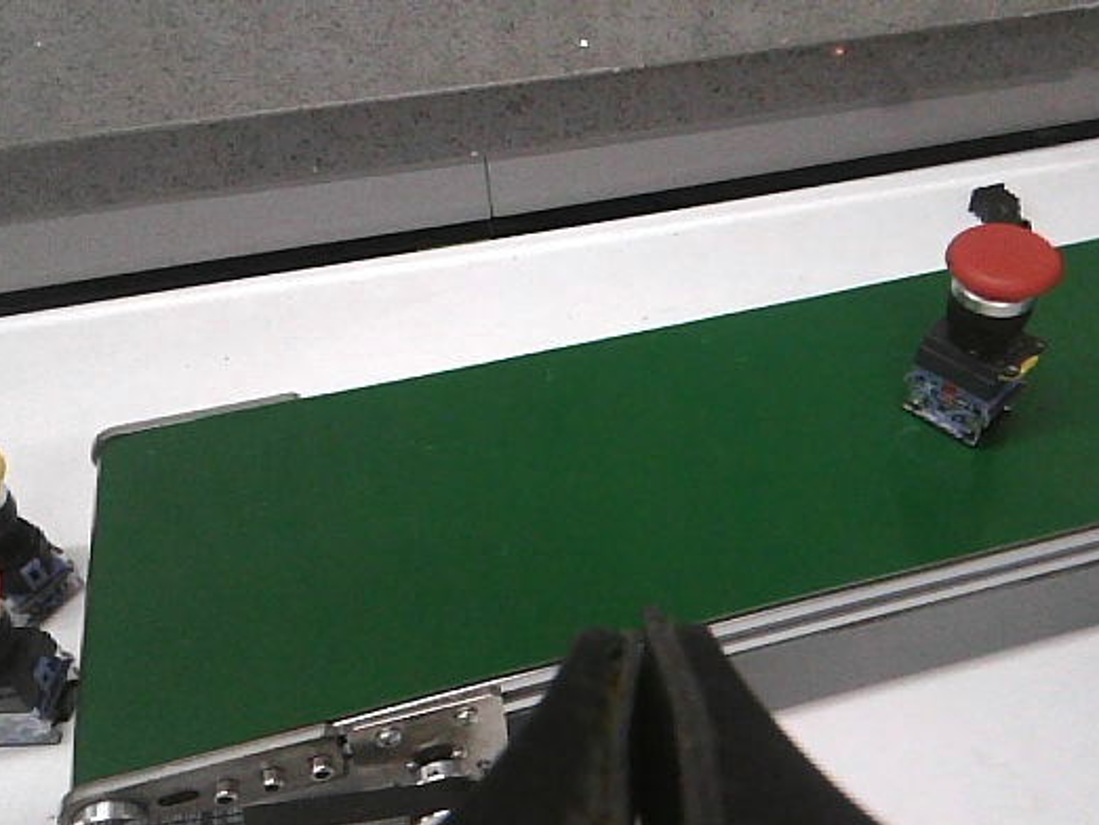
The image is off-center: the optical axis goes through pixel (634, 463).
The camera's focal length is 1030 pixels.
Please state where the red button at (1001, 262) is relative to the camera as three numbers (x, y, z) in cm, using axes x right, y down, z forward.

(12.4, -6.8, 35.4)

